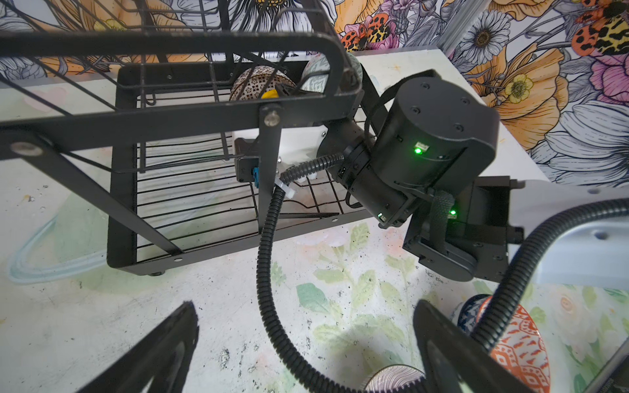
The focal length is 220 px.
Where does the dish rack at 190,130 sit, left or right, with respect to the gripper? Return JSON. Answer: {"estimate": "left"}
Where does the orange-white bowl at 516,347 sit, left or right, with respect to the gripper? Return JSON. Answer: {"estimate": "right"}
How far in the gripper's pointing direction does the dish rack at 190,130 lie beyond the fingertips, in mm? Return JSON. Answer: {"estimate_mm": 38}
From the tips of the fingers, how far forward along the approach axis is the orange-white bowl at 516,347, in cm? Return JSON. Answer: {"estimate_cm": 10.9}
